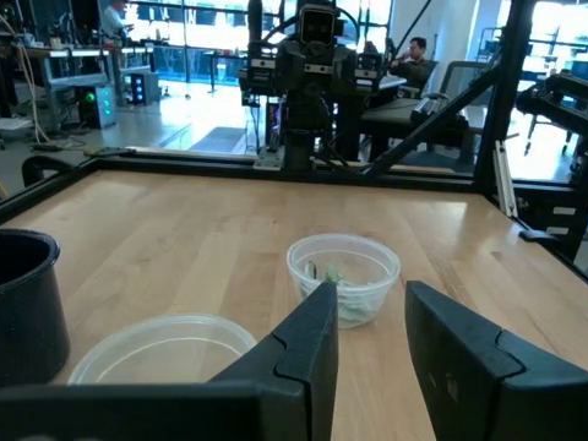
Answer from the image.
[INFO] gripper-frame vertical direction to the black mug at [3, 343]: down
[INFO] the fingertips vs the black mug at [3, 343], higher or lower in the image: higher
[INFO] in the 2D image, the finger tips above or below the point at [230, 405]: above
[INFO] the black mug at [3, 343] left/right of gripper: left
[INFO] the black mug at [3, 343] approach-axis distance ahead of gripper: 0.109 m
